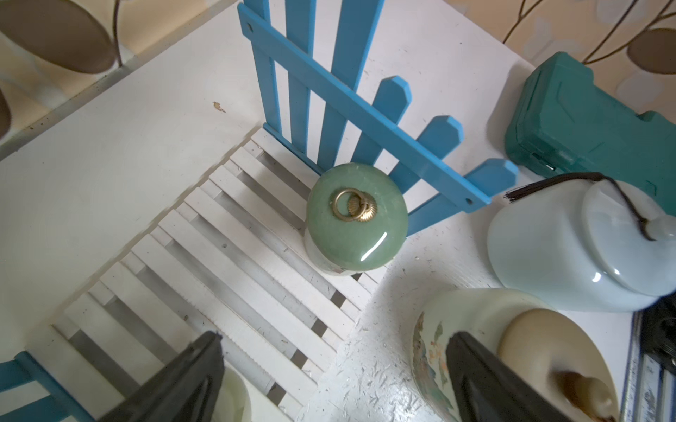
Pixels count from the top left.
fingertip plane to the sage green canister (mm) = 81
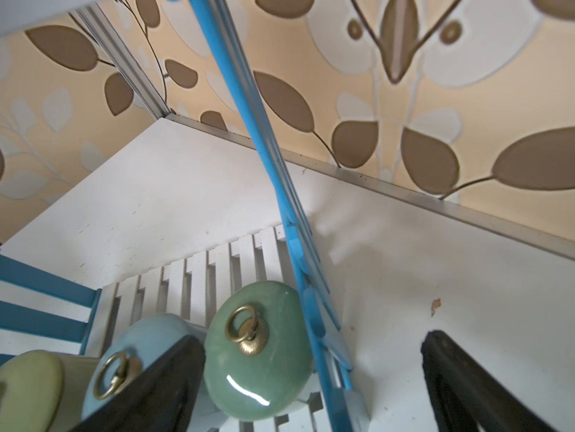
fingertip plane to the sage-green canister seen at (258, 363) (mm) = 34
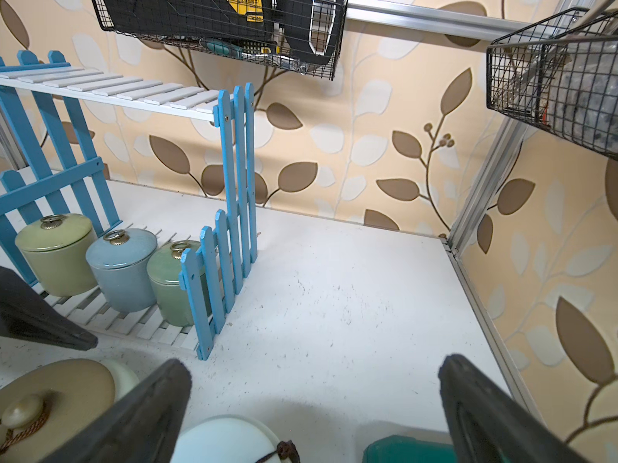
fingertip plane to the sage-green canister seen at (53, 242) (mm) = 231
